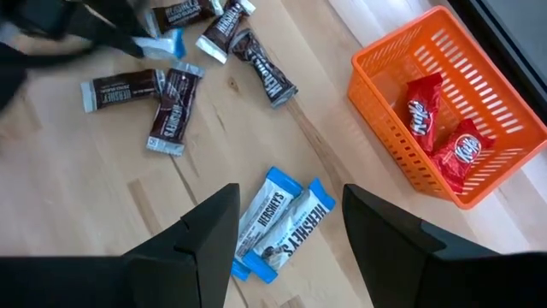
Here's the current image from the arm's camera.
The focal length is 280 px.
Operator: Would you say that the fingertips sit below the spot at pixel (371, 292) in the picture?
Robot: No.
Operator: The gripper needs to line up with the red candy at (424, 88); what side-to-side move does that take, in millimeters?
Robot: 136 millimeters right.
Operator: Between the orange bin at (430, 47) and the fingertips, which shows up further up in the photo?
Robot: In the photo, the orange bin at (430, 47) appears further up.
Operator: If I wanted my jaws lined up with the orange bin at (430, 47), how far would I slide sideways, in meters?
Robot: Approximately 0.150 meters right.
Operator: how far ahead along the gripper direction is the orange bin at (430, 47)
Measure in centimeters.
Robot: Around 20.2 centimeters forward.
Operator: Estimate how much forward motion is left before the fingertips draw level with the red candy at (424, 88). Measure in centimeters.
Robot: Roughly 17.4 centimeters.
